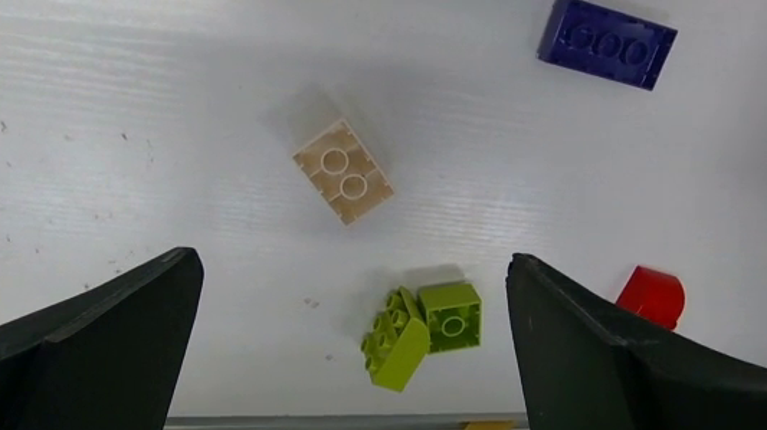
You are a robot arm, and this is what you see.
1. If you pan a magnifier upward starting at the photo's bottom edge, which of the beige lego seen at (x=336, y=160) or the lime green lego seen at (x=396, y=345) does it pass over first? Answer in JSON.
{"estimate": "the lime green lego"}
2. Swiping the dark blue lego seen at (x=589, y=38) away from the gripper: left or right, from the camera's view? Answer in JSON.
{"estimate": "right"}
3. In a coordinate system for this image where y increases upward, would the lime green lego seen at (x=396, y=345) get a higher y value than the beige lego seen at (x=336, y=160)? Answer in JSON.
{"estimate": "no"}
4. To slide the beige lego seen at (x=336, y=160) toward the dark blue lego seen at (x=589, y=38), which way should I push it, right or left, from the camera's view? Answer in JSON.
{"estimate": "right"}
